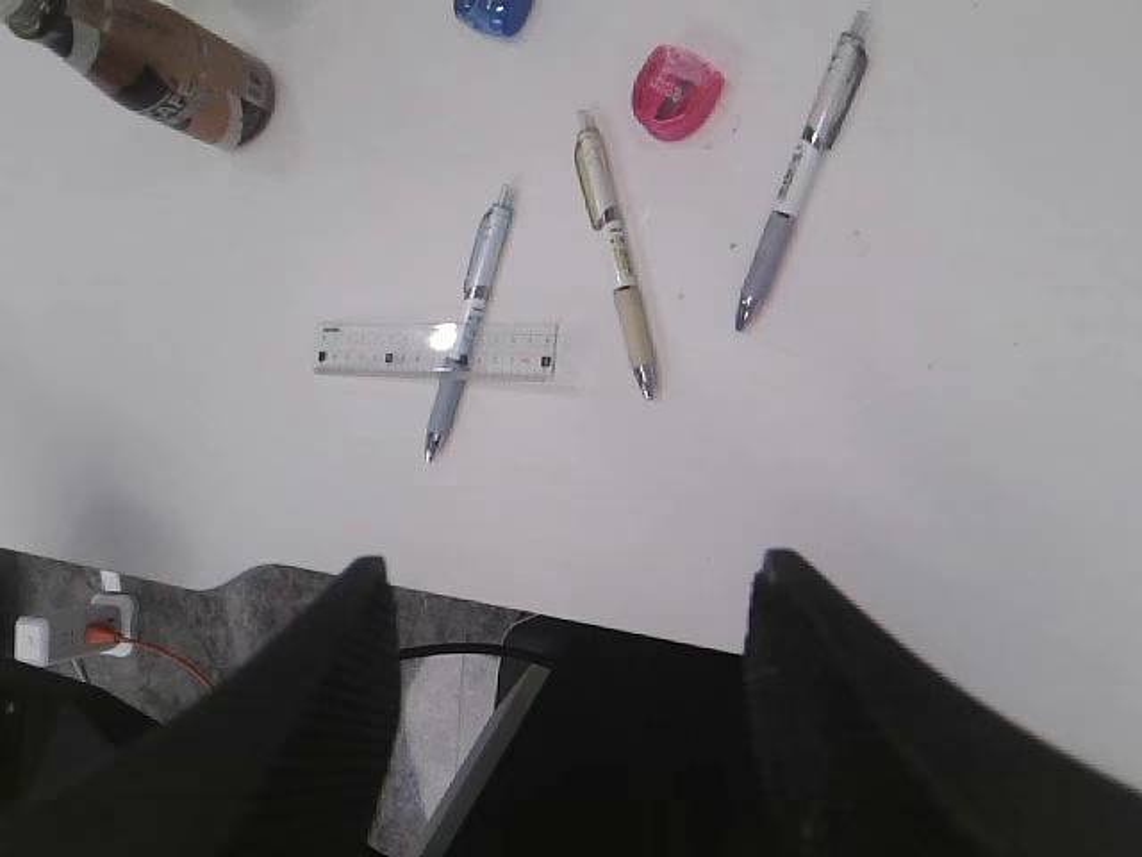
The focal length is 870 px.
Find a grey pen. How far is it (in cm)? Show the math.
Pixel: (496, 222)
Opposite edges: (427, 461), (505, 186)
Size in pixels = √((505 - 427)² + (461 - 186)²) = 286 px
Real size ≈ 15.1 cm
Distance = focal length × real size / size in pixels = 870 × 15.1 / 286 = 45.9 cm
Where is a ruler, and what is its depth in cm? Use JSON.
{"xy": [513, 352], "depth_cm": 43.9}
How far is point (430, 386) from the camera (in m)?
0.474
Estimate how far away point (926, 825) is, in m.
0.065
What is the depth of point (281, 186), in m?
0.525
